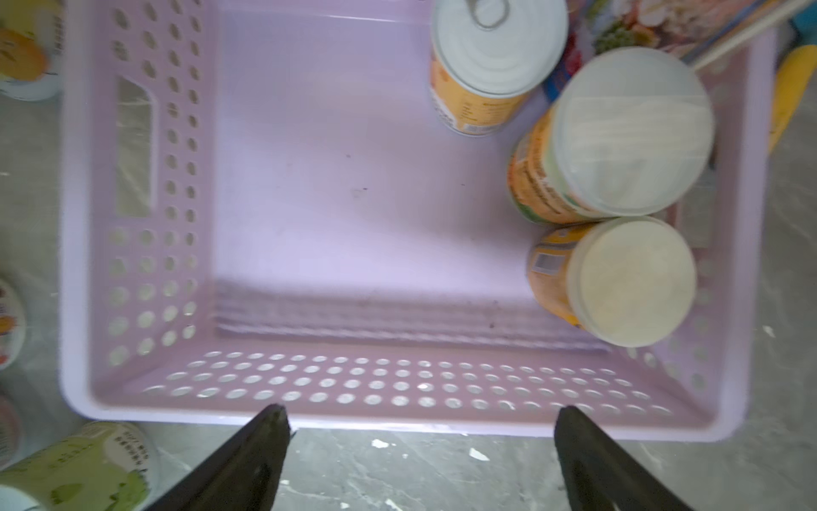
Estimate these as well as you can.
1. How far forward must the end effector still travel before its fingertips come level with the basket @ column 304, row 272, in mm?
130 mm
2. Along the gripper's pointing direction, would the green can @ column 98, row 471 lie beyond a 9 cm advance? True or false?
false
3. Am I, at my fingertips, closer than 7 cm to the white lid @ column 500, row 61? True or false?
false
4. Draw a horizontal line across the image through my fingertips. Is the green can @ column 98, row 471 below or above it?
below
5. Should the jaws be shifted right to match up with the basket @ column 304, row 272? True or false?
false
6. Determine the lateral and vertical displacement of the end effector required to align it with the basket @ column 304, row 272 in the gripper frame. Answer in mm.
left 87 mm; down 21 mm
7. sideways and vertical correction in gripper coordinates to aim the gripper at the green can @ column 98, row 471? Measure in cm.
left 21.3 cm; down 11.7 cm
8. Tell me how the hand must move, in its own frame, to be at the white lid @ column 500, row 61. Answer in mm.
right 45 mm; up 107 mm; forward 126 mm
